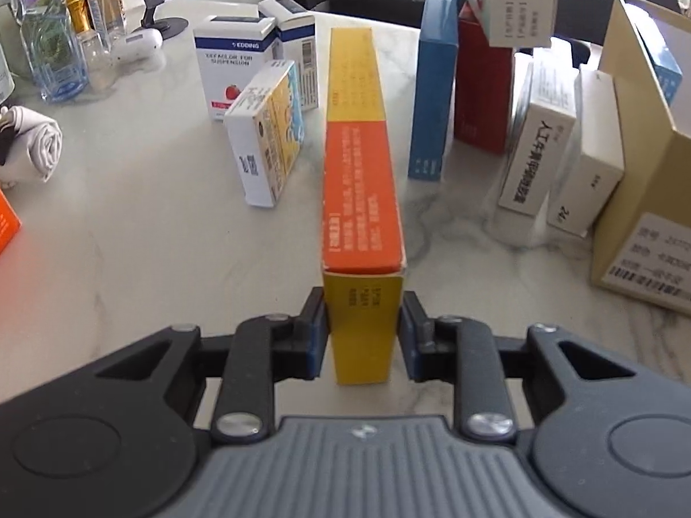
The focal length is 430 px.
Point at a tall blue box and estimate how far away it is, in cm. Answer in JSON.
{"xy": [432, 76], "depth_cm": 24.6}
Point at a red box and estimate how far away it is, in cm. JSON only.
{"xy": [481, 87], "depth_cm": 29.2}
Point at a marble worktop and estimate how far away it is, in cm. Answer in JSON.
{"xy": [144, 213], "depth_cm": 27.4}
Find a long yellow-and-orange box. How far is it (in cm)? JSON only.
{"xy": [360, 167], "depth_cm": 14.9}
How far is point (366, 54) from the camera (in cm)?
21.8
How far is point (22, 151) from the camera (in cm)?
25.0
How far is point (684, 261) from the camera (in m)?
0.19
